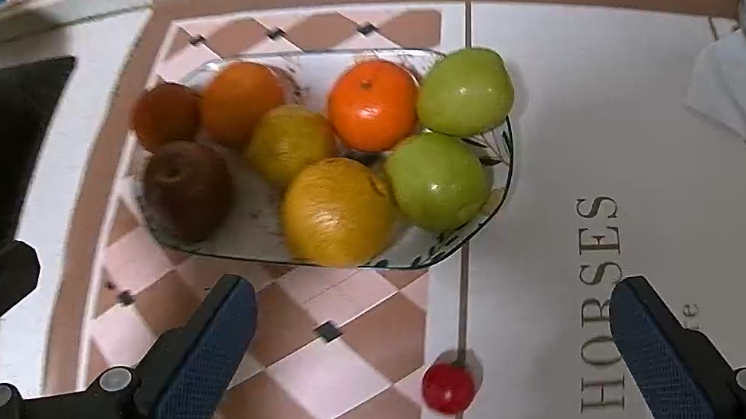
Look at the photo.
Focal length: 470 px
Not the length, the width: how wide is the green fruit located at (466, 95)?

about 0.058 m

Can you estimate how wide the lemon located at (339, 215) actually is?

about 0.061 m

Compute the norm of the vector from the dark brown fruit located at (186, 180) to the lemon located at (339, 215).

about 0.106 m

